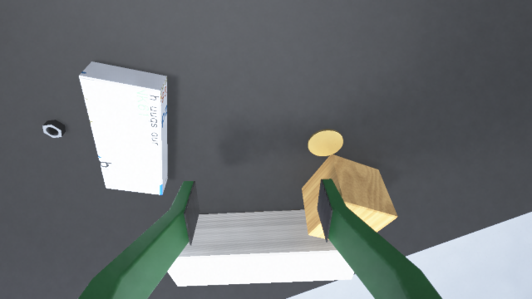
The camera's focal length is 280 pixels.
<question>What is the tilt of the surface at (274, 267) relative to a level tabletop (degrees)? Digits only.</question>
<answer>0</answer>
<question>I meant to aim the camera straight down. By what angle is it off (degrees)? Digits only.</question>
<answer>44</answer>
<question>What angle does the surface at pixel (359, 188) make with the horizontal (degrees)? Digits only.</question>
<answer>90</answer>
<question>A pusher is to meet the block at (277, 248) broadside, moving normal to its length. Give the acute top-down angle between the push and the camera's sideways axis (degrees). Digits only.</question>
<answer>88</answer>
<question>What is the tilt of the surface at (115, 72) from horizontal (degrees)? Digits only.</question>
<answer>90</answer>
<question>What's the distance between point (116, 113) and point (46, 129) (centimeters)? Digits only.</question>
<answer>5.8</answer>
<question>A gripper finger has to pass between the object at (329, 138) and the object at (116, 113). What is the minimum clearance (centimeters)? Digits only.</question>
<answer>8.9</answer>
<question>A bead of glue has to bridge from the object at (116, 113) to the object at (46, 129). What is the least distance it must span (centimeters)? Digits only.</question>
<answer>2.3</answer>
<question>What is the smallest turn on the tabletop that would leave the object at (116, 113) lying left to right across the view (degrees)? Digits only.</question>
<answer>76</answer>
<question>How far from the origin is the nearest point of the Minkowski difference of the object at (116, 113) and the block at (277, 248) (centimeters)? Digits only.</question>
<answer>4.7</answer>
